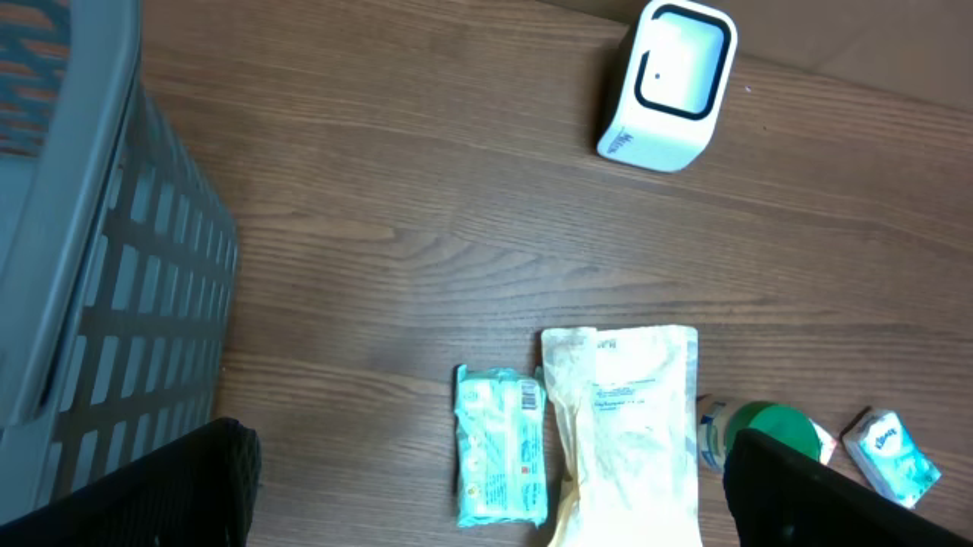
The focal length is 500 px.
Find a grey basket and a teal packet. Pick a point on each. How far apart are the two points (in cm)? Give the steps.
Grey basket: pixel (119, 230), depth: about 18.5 cm
Teal packet: pixel (502, 397), depth: about 40.2 cm
Gap in the image plane: about 19.1 cm
Depth gap = 40.2 - 18.5 = 21.7 cm
Total distance = sqrt(gap in the image plane^2 + depth gap^2) = sqrt(19.1^2 + 21.7^2) = 28.9 cm
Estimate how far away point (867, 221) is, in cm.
51.7
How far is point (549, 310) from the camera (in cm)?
44.3
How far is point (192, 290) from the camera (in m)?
0.278
